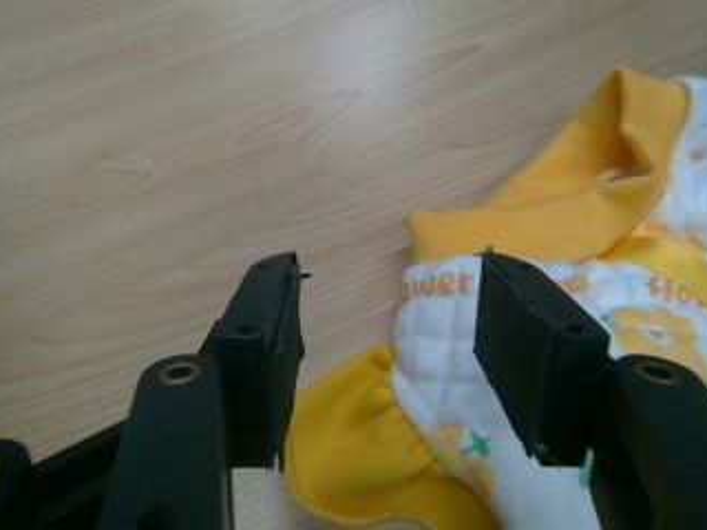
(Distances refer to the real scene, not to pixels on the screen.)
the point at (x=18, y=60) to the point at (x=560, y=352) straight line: 0.276 m.
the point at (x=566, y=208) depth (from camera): 0.156 m.
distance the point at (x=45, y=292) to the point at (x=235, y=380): 0.126 m.
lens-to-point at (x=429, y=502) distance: 0.122 m.
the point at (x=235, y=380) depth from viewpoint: 0.070 m.
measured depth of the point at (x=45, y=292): 0.160 m.
